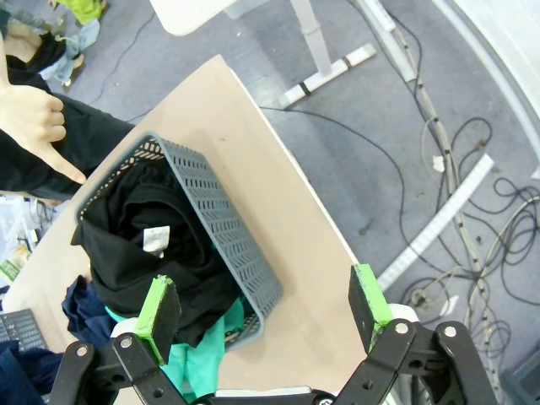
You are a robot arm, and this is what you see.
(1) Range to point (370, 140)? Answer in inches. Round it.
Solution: Roughly 49in.
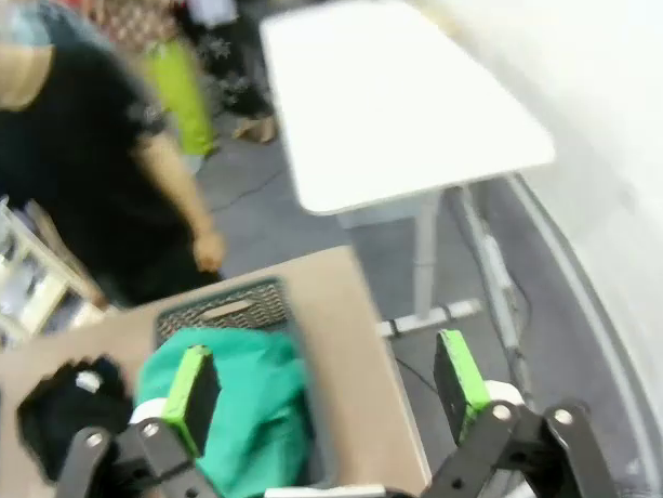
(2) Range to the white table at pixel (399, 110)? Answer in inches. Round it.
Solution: Roughly 38in.
